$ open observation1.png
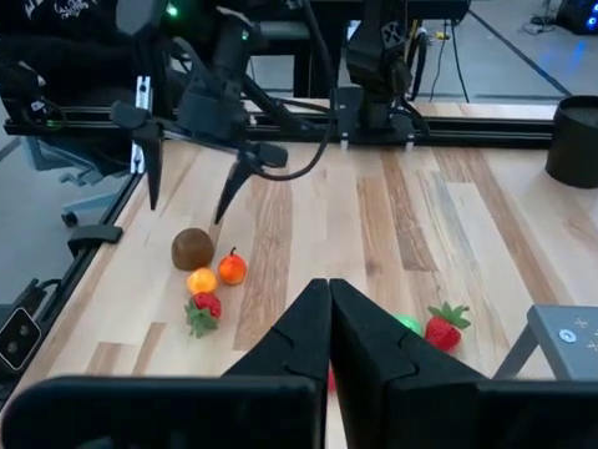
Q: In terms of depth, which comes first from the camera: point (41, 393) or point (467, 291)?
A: Point (41, 393).
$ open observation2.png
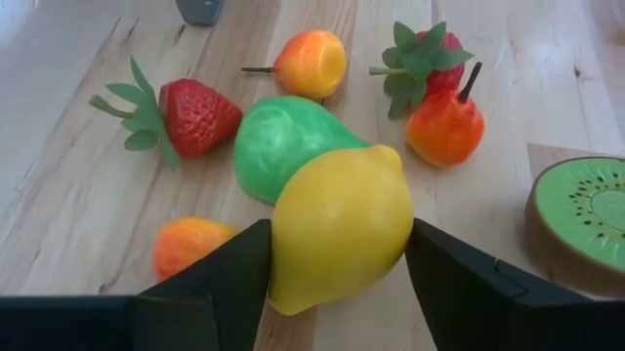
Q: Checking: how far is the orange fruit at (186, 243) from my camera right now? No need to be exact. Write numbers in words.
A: Ten centimetres.
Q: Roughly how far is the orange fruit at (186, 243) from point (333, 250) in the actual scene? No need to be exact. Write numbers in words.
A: Five centimetres.
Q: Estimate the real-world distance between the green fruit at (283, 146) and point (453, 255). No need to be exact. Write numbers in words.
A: Seven centimetres.
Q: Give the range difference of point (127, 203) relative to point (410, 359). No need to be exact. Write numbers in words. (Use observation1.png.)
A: Forty-nine centimetres.
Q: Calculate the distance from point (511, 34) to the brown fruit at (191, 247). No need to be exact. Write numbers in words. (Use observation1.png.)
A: Four hundred seventy-seven centimetres.
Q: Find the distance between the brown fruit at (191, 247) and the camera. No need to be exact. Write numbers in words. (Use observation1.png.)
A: Forty-five centimetres.
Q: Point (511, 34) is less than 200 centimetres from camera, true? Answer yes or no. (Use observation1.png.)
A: No.
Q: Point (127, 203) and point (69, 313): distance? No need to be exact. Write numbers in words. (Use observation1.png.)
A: Nineteen centimetres.
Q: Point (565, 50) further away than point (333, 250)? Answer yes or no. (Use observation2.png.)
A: Yes.
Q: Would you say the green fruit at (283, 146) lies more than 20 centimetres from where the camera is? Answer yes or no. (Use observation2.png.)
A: No.
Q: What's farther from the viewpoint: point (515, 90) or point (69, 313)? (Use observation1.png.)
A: Point (515, 90).
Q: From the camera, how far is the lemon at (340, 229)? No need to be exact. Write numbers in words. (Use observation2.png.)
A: Nine centimetres.
